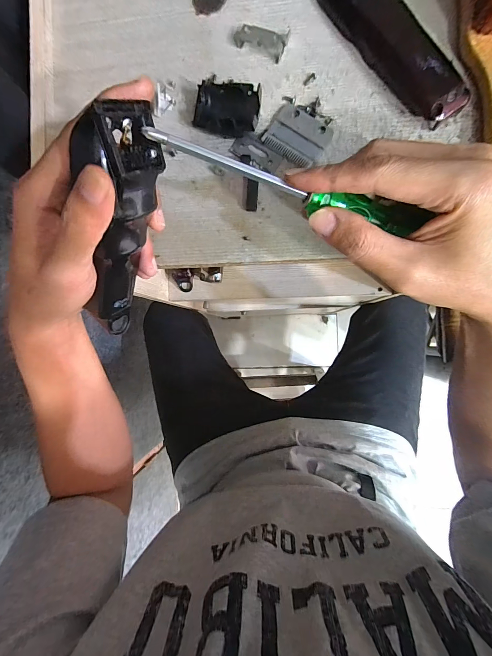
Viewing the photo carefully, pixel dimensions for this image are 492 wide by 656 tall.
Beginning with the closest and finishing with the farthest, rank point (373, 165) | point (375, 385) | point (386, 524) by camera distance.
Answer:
point (373, 165) → point (386, 524) → point (375, 385)

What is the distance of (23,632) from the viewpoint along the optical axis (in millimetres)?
214

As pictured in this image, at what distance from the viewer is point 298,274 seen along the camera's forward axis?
516 millimetres

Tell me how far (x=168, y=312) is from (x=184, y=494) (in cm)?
35.3

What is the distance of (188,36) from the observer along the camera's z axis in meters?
0.253

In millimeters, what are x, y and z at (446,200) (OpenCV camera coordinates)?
(100, -64, 154)

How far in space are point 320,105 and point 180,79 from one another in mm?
118

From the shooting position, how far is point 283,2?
0.801 feet

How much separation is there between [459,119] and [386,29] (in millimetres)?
83

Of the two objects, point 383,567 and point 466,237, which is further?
point 383,567

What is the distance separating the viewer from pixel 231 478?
481mm

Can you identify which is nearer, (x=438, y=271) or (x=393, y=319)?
(x=438, y=271)

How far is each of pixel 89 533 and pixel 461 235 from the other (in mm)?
385

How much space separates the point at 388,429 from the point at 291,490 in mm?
244

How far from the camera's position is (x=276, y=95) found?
9.66 inches

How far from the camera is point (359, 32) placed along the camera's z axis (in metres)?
0.228

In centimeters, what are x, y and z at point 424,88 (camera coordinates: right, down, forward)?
(12.8, -17.2, 22.1)

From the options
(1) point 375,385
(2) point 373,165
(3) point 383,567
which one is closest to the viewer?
(2) point 373,165

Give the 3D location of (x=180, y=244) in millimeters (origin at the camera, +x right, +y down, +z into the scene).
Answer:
(-54, -68, 254)

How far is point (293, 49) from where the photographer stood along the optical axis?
24.4 centimetres

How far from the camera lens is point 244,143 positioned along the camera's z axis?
0.249 m

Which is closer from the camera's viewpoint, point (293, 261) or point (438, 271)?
point (438, 271)

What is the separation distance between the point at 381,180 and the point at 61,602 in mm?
367
